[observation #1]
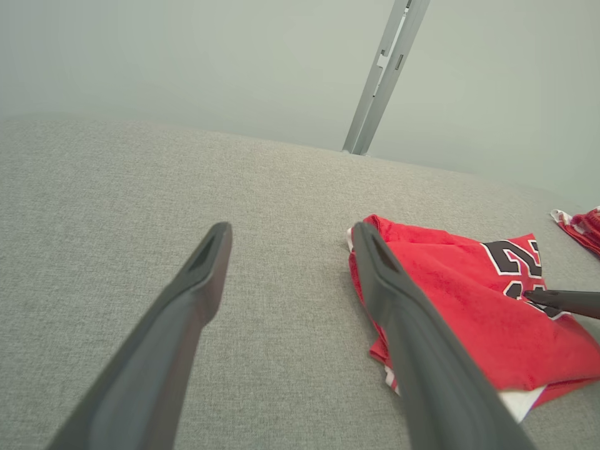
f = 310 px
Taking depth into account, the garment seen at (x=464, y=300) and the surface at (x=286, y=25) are 0.644 metres apart.
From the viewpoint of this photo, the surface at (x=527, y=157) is 0.913 metres away.
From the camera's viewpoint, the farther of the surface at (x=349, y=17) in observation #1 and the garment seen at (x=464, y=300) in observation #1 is the surface at (x=349, y=17) in observation #1.
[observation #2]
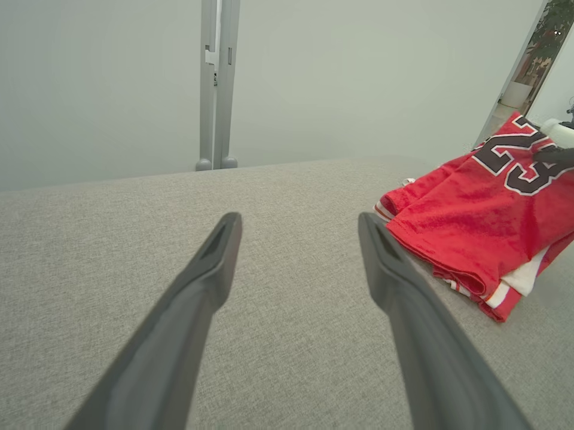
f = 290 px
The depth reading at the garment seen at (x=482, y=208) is 0.316 metres.
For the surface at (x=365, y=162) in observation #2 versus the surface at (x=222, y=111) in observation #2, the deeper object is the surface at (x=222, y=111) in observation #2.
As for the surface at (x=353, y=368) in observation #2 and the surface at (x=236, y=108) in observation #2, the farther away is the surface at (x=236, y=108) in observation #2.
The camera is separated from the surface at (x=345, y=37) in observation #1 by 0.672 metres.
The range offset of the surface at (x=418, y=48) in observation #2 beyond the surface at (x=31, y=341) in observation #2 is 0.648 metres.
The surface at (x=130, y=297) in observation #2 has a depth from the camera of 0.220 metres.
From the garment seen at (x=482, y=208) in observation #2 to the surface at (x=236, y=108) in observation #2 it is 0.583 metres.
